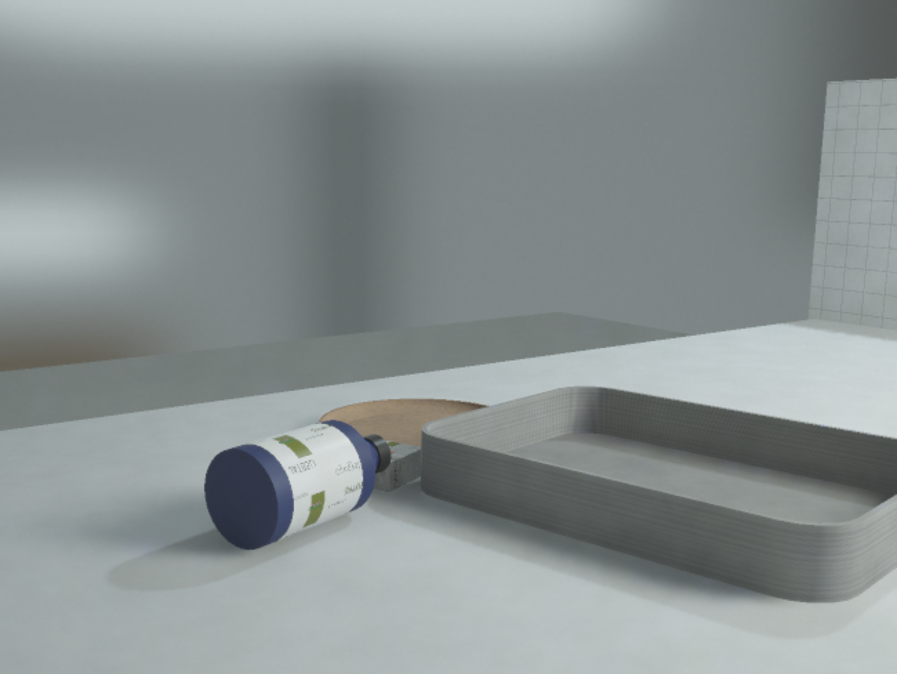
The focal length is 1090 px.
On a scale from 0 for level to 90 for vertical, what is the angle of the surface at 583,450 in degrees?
0
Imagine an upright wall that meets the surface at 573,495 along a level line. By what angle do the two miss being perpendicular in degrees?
90
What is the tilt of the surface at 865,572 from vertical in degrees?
0
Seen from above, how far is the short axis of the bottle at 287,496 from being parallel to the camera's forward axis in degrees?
55
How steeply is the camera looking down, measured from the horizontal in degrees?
10
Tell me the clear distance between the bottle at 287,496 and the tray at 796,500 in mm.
31
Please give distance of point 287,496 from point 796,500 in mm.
395
